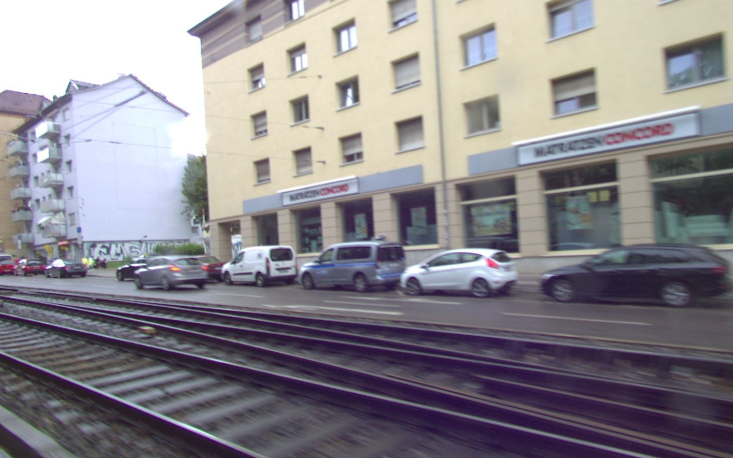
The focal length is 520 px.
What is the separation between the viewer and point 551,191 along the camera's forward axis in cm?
1933

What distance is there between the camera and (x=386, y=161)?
24417mm

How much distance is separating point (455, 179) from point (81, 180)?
1825 inches

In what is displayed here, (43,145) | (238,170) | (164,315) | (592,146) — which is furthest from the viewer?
(43,145)

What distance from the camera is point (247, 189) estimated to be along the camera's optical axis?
1266 inches

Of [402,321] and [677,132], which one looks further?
[677,132]

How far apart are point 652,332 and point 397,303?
6.75 metres

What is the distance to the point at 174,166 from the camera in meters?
61.7

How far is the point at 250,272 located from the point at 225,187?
1187cm

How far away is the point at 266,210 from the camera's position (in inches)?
1211

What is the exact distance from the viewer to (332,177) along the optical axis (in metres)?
27.0

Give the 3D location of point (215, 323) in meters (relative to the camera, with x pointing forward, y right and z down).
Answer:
(9.82, -2.85, 1.73)

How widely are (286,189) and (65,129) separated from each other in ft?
129

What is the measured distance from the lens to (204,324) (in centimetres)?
1000

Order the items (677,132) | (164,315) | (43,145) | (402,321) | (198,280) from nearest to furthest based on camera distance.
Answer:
1. (402,321)
2. (164,315)
3. (677,132)
4. (198,280)
5. (43,145)

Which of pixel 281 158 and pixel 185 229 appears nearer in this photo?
pixel 281 158

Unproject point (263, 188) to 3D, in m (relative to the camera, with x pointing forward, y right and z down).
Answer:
(31.09, -6.13, -2.34)

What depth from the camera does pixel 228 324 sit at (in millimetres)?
9486

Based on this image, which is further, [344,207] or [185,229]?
[185,229]

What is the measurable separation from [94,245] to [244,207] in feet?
101

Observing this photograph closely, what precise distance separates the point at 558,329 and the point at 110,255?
56721 mm

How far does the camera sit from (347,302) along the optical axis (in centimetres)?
1402

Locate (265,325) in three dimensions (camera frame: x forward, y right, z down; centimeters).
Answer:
(1007, -196, 183)
